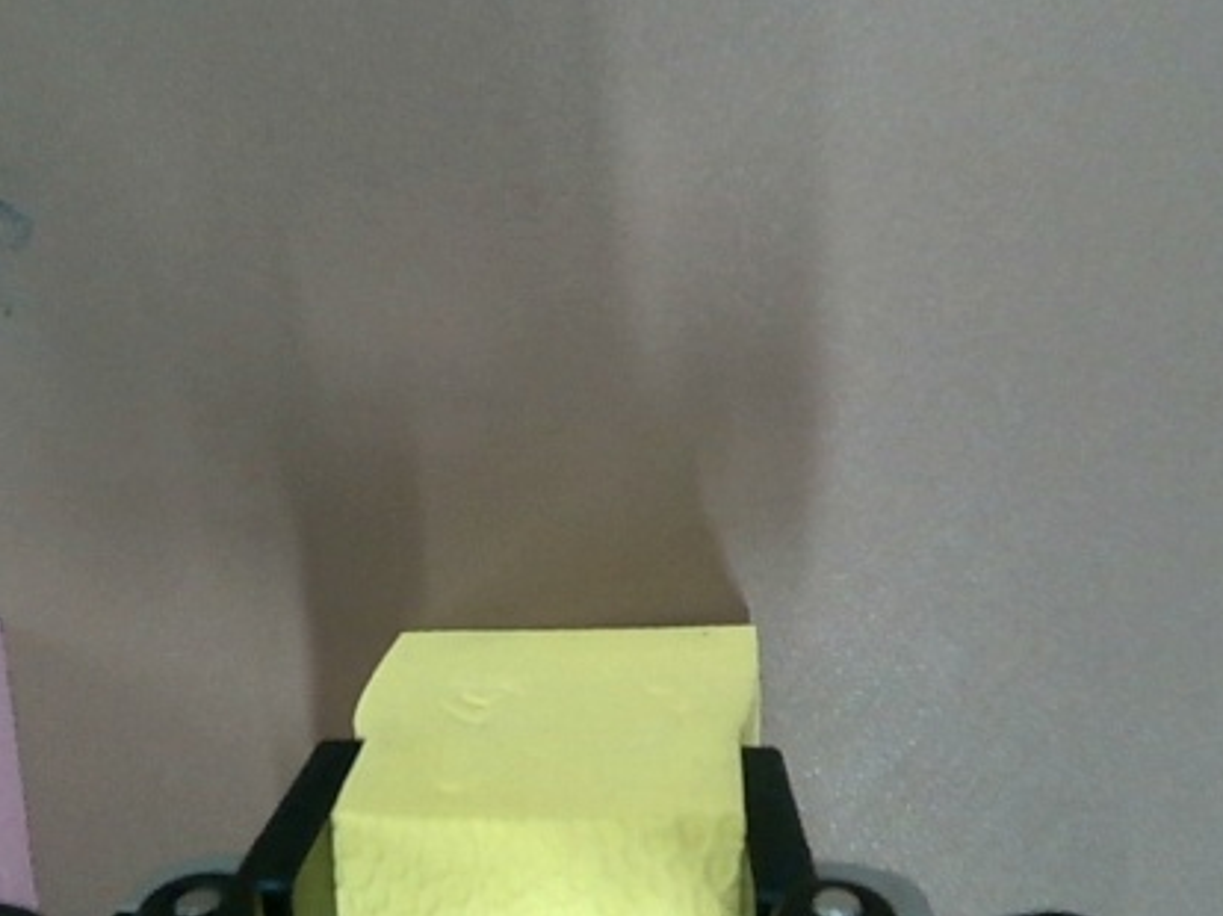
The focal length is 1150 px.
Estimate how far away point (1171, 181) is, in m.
0.177
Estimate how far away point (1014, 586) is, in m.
0.188
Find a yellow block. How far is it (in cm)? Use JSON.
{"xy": [539, 817], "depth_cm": 12.8}
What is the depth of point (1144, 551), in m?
0.186
